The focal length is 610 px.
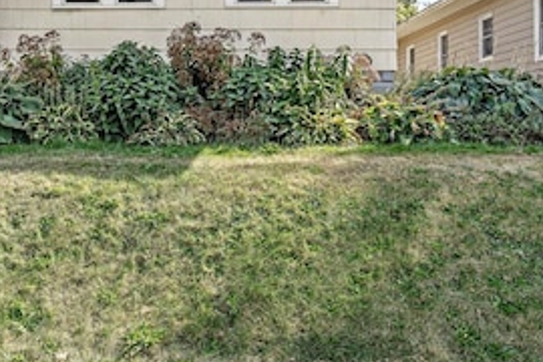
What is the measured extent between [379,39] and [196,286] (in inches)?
263

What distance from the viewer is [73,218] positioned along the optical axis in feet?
15.0

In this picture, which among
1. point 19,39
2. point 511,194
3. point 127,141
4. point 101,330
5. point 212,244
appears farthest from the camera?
point 19,39

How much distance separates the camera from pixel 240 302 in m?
3.91

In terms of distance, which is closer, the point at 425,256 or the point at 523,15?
the point at 425,256

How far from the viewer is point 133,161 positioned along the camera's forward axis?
5756mm

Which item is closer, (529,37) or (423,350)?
(423,350)

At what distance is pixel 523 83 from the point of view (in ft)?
25.9

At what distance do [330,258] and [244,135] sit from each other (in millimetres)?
2866

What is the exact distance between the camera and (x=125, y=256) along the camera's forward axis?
425cm

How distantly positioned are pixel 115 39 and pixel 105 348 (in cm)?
680

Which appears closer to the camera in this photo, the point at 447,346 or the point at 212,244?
the point at 447,346

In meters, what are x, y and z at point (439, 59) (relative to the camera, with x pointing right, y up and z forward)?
(4.91, 3.70, 18.82)

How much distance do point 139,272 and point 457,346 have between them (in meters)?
2.00

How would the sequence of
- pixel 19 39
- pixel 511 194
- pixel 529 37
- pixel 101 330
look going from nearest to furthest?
pixel 101 330 → pixel 511 194 → pixel 19 39 → pixel 529 37

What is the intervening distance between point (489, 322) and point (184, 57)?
5206mm

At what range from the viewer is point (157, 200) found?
4.91 metres

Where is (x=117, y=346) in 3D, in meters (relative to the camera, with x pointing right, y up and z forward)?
(-0.89, -0.93, 3.49)

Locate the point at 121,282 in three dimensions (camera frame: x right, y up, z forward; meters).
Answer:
(-1.01, -0.66, 4.02)

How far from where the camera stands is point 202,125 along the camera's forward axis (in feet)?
23.2

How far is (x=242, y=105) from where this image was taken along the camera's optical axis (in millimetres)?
7320

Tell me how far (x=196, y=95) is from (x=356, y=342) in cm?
462

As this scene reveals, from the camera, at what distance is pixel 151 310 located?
12.5 feet
